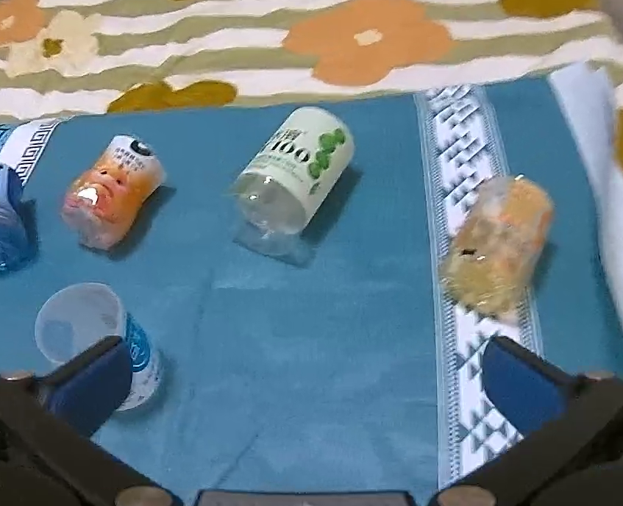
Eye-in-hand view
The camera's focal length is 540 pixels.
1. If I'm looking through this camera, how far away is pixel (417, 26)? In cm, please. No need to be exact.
Around 93 cm.
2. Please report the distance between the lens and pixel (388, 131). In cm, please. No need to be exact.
Around 50 cm.
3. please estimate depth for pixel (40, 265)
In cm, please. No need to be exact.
Around 45 cm.
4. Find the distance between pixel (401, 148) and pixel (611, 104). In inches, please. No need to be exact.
Around 8 in.
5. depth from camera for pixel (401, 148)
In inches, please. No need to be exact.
Around 19 in.
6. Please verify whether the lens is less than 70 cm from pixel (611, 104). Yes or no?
Yes.
